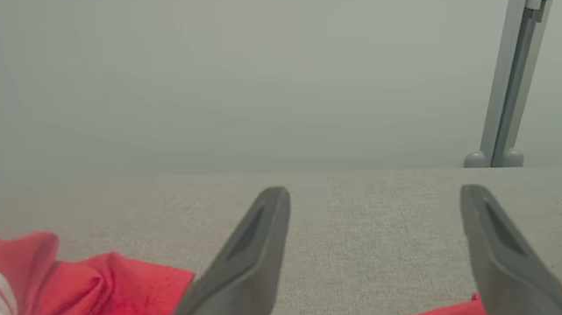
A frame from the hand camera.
Point (359, 122) appears at a camera distance of 27.4 inches.
From the lens, point (375, 81) is about 26.2 inches away.
Point (316, 35) sits 25.1 inches from the camera.
Comparing how far point (537, 277) and point (482, 62) are from the camera, the farther is point (482, 62).
Point (558, 85) appears at a camera distance of 25.9 inches.
